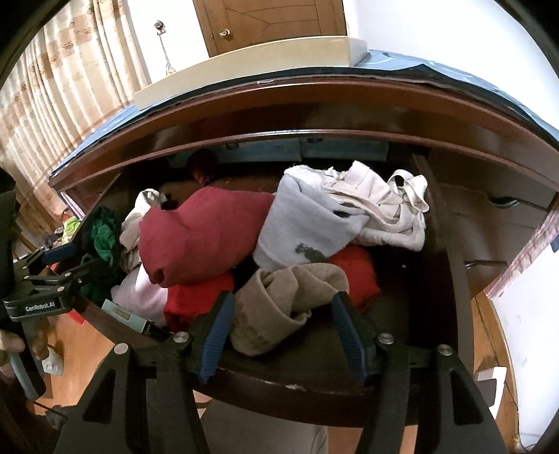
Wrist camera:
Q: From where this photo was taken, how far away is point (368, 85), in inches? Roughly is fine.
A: 5 inches
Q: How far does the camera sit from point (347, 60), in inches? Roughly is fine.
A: 5 inches
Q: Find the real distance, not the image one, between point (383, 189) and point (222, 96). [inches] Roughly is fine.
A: 7 inches
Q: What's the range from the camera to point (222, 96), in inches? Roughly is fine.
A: 6 inches
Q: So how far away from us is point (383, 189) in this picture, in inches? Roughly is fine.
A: 7 inches
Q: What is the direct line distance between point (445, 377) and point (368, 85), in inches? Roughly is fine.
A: 8 inches
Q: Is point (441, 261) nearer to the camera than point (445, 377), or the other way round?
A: Point (445, 377)
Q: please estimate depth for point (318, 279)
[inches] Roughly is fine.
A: 6 inches
